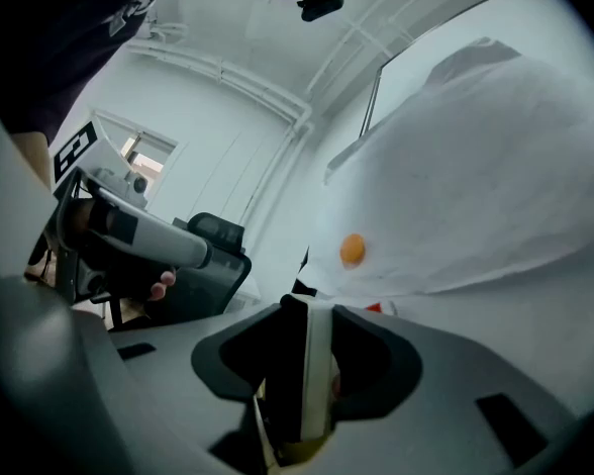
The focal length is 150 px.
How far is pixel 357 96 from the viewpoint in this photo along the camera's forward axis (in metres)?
1.53

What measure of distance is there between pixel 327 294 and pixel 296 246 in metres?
1.05

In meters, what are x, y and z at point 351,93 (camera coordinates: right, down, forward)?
(0.770, -2.105, 1.624)

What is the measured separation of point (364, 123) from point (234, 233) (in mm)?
818

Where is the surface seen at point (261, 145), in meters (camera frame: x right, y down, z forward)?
(-0.471, -1.181, 1.747)

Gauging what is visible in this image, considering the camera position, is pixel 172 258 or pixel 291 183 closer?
pixel 172 258

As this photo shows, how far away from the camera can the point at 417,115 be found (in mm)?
102

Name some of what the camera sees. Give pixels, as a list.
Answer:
- eraser [301,386]

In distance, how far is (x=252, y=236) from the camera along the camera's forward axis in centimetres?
170.4

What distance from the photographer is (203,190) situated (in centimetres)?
153.4

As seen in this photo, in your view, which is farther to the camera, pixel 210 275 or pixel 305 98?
pixel 305 98

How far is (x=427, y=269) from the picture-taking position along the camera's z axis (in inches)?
2.83

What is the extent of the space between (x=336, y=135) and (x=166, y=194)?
6.683 feet

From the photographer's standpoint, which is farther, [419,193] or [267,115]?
[267,115]

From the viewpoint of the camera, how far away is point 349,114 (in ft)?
4.83

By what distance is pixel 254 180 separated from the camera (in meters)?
1.73

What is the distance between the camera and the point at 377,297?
0.321 feet

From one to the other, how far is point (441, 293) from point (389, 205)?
0.08 m
